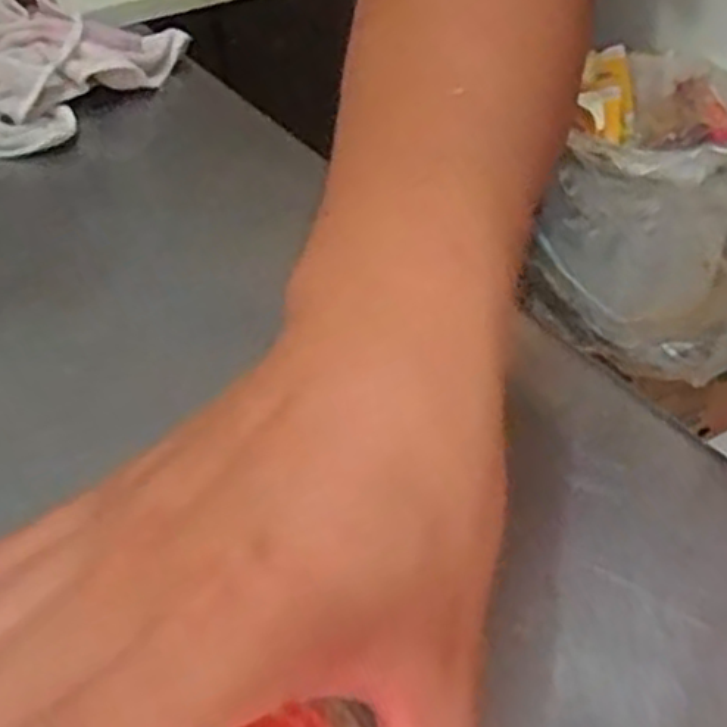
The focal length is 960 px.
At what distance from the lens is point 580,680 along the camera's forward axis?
0.277 meters

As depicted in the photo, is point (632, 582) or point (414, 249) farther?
point (632, 582)

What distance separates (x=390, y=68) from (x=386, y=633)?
152 millimetres

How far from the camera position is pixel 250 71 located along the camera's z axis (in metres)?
0.704

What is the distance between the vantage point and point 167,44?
561mm

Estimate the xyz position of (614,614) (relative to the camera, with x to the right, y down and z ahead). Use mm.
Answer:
(73, 71, 292)

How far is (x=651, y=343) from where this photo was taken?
1172 millimetres

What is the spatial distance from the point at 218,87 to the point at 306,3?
0.167 m

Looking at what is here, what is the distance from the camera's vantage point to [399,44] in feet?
0.869

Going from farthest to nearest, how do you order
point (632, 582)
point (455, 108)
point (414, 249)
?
point (632, 582), point (455, 108), point (414, 249)

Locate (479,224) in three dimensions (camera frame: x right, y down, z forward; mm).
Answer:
(27, -33, 221)

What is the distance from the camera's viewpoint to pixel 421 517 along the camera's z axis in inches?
7.41

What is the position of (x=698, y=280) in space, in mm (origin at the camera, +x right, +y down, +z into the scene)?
(404, -103, 1157)

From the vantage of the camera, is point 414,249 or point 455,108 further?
point 455,108

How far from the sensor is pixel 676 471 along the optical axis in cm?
33.0

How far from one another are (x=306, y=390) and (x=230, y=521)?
0.108 feet

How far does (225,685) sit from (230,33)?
23.16 inches

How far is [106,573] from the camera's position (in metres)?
0.186

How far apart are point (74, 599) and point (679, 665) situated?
17.4 cm

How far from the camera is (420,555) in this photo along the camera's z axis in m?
0.187

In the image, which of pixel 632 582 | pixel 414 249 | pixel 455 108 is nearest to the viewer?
pixel 414 249
